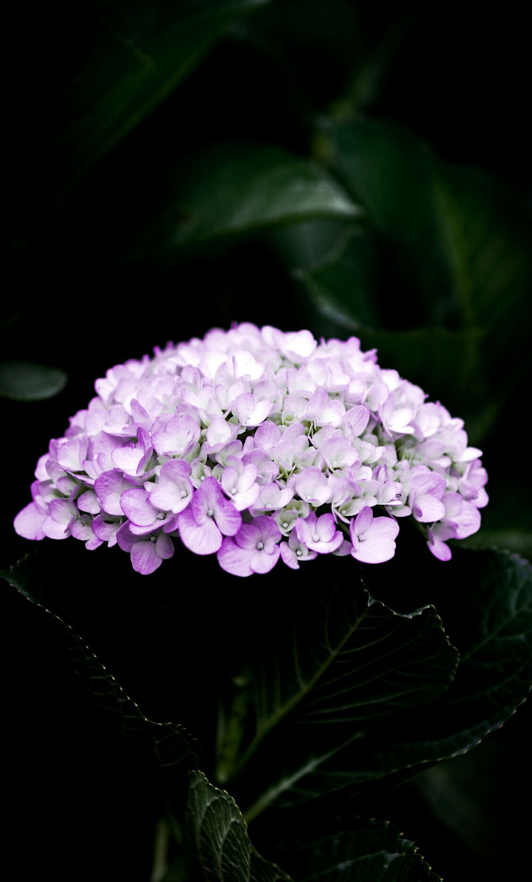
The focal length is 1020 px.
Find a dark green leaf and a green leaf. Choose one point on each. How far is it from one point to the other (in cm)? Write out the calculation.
Dark green leaf: pixel (476, 676), depth ≈ 37.1 cm
Green leaf: pixel (333, 682), depth ≈ 35.2 cm
Offset across the image ≈ 5.3 cm
Depth offset = 37.1 - 35.2 = 1.9 cm
Straight-line distance = √(offset across the image² + depth offset²) = √(5.3² + 1.9²) = 5.6 cm
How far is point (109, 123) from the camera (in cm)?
43.7
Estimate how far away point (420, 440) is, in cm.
33.4
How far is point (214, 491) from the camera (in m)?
0.295
